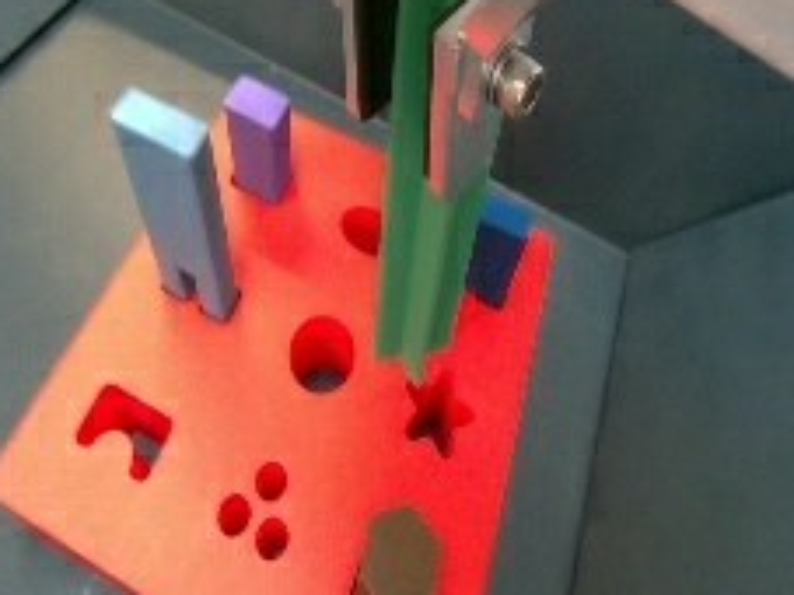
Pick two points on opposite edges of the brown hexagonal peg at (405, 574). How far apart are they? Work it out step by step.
Real span ≈ 2.9 cm
Edge pixels: (358, 574), (435, 574)
Span in the image = 435 - 358 = 77 px
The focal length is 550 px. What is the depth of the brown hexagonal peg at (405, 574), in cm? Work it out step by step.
Depth = focal length * real span / span in the image = 550 * 2.9 / 77 = 20.7 cm
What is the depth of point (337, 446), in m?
0.276
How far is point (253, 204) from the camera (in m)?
0.338
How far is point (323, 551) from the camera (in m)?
0.254
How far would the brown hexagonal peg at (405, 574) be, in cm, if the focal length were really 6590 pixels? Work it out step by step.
Depth = focal length * real span / span in the image = 6590 * 2.9 / 77 = 248.2 cm
